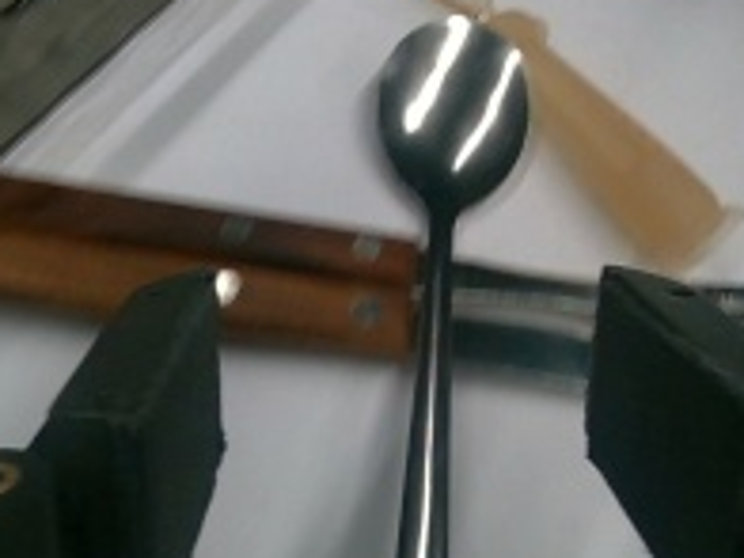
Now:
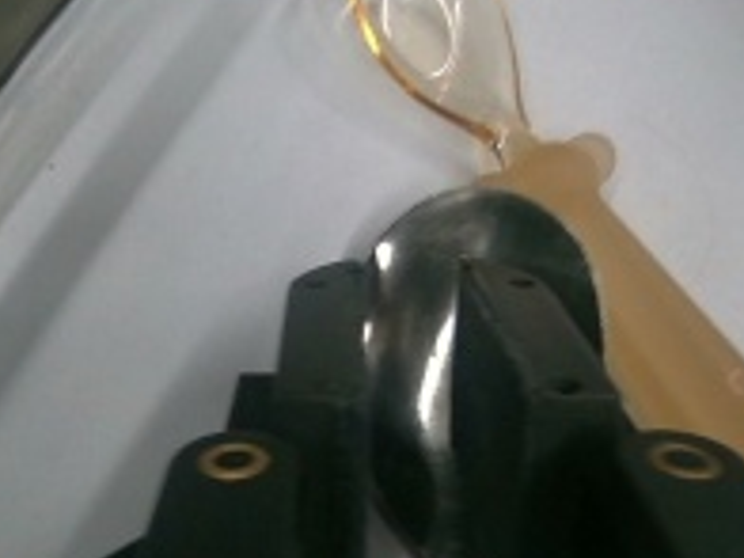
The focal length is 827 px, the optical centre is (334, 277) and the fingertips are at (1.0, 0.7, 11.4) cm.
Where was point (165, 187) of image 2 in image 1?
[281, 43]
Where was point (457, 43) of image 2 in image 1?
out of view
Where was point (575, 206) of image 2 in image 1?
[527, 46]
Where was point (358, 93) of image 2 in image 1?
[397, 8]
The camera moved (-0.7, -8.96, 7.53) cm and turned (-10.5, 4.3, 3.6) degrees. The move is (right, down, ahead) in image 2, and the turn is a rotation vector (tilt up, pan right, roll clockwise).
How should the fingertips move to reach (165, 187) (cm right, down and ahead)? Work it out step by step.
In image 1: (281, 43)
Lens distortion: small
Corrected for the turn = (281, 43) rotated by (10.5, -4.3, -3.6) degrees = (191, -128)
Parallax in y = -128 - 187 = -315 px
Pixels from centre = -128 - 277 = -405 px
Depth = (focal length × move down - pixels from centre × move ahead) / parallax = (827 × (-8.96) - (-405) × 7.53) / (-315) = (-7409.92 - (-3049.65)) / (-315) = -4360.27 / (-315) = 13.8 cm
Right of the camera = (x - centre x) × depth / focal length = (165 - 334) × 13.8 / 827 = -2.8 cm
Down from the camera = (y - centre y) × depth / focal length = (187 - 277) × 13.8 / 827 = -1.5 cm
Offset = (right, down, depth) - fingertips = (-2.8, -1.5, 13.8) - (1.0, 0.7, 11.4) = (-3.8, -2.2, 2.4) cm
Is that point where the fingertips would close? no
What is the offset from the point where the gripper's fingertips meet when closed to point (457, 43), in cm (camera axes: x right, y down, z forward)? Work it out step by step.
In image 1: out of view, so can't triangulate
Depth ≈ 14.8 cm
Right of the camera = (x - centre x) × depth / focal length = (457 - 334) × 14.8 / 827 = 2.2 cm
Down from the camera = (y - centre y) × depth / focal length = (43 - 277) × 14.8 / 827 = -4.2 cm
Offset = (right, down, depth) - fingertips = (2.2, -4.2, 14.8) - (1.0, 0.7, 11.4) = (1.2, -4.9, 3.4) cm
Is that point where the fingertips would close? no
